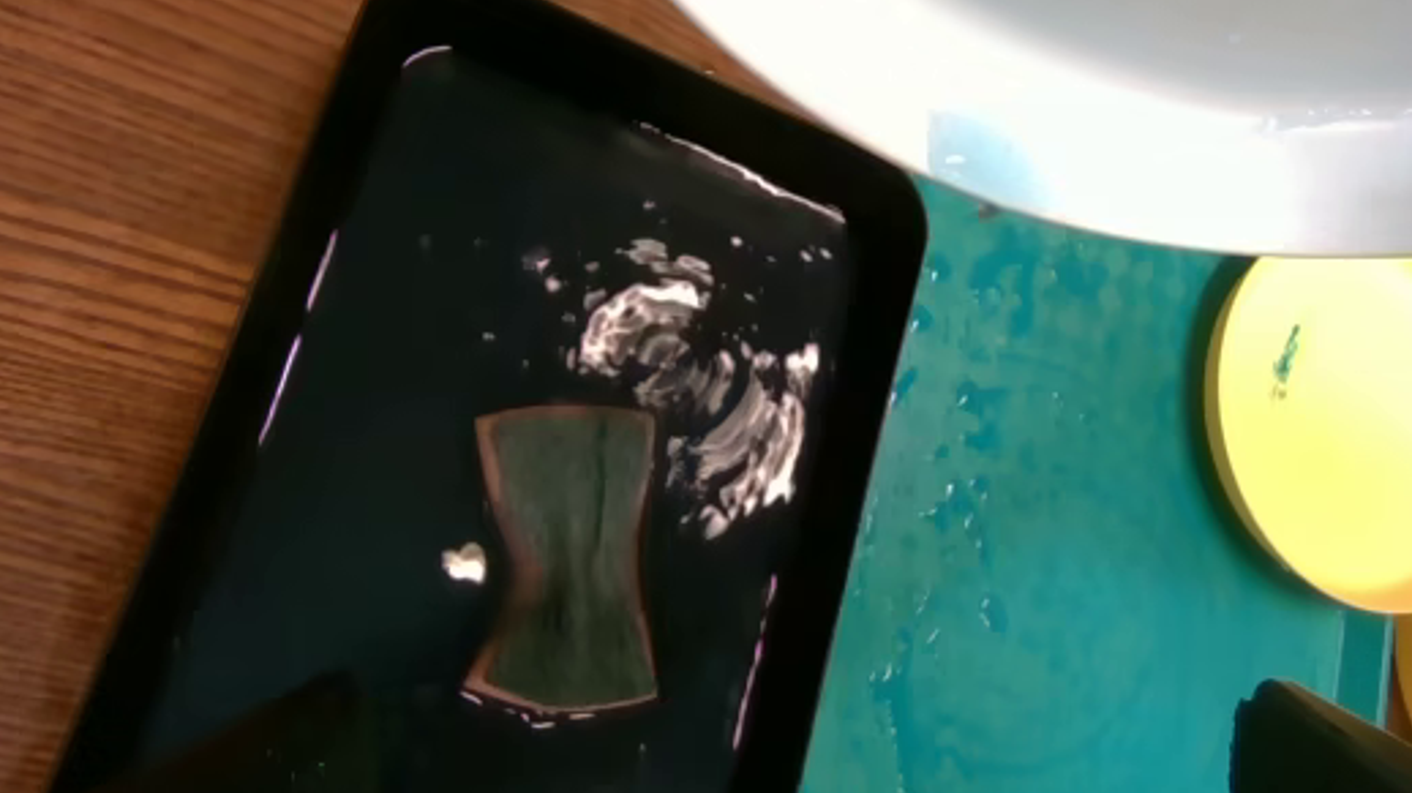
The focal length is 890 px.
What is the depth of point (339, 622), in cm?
25.6
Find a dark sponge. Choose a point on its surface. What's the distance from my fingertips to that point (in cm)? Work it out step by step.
Where the fingertips would meet: pixel (801, 719), depth: about 9.5 cm
Dark sponge: pixel (565, 562), depth: about 26.7 cm
Ahead = object depth - fingertip depth = 26.7 - 9.5 = 17.2 cm
Right of the fingertips: about -7.3 cm
Down from the fingertips: about 1.4 cm
Straight-line distance = sqrt(ahead^2 + right^2 + down^2) = sqrt(17.2^2 + (-7.3)^2 + 1.4^2) = 18.7 cm
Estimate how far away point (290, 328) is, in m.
0.257
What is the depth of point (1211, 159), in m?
0.129
